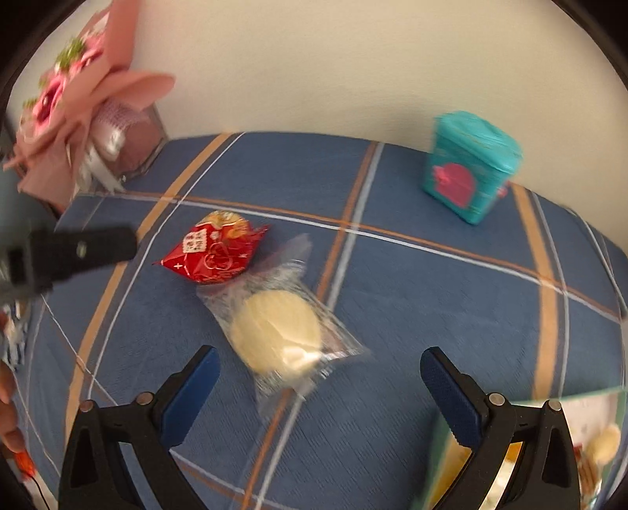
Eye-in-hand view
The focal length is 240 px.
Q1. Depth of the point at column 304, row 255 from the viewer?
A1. 188 mm

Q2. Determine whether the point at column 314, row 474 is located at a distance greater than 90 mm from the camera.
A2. yes

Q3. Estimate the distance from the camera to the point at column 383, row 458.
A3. 120 mm

